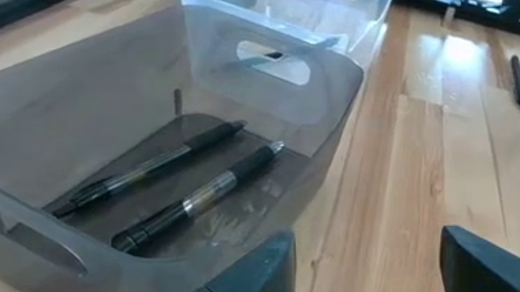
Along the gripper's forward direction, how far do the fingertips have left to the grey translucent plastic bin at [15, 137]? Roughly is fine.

The grey translucent plastic bin at [15, 137]: 11 cm.

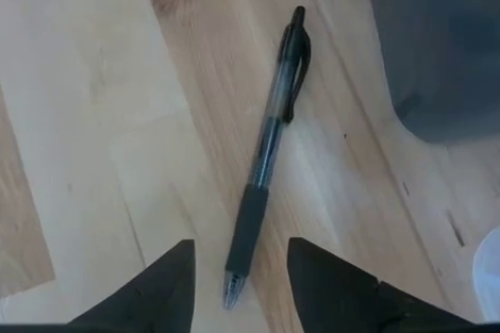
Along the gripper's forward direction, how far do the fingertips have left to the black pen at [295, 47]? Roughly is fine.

The black pen at [295, 47]: 8 cm.

